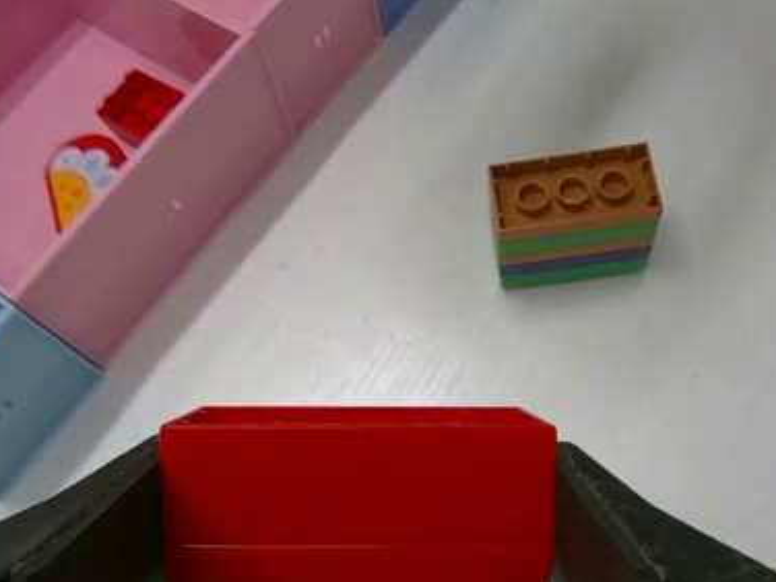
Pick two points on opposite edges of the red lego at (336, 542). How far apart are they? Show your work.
Real size ≈ 6.2 cm
Endpoints: (168, 542), (552, 542)
Size in the image = 552 - 168 = 384 px
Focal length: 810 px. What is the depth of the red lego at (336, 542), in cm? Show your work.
Distance from the camera = focal length × real size / size in the image = 810 × 6.2 / 384 = 13.1 cm
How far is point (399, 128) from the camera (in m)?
0.40
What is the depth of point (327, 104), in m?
0.41
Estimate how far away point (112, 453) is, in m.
0.36
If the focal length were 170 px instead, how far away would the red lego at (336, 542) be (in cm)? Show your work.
Distance from the camera = focal length × real size / size in the image = 170 × 6.2 / 384 = 2.7 cm
